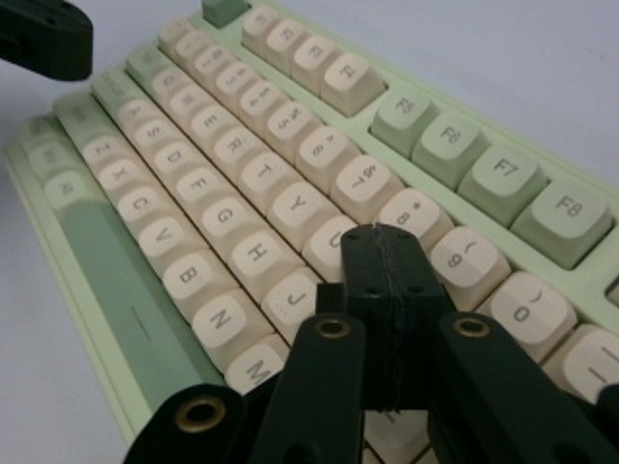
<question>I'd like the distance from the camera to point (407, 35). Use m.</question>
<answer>0.21 metres</answer>
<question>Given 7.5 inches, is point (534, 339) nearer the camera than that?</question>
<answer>yep</answer>
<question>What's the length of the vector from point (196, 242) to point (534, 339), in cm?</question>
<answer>10 centimetres</answer>
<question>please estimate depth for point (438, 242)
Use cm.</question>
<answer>11 centimetres</answer>
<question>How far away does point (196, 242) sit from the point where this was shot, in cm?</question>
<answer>13 centimetres</answer>
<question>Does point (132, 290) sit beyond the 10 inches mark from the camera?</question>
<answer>nope</answer>
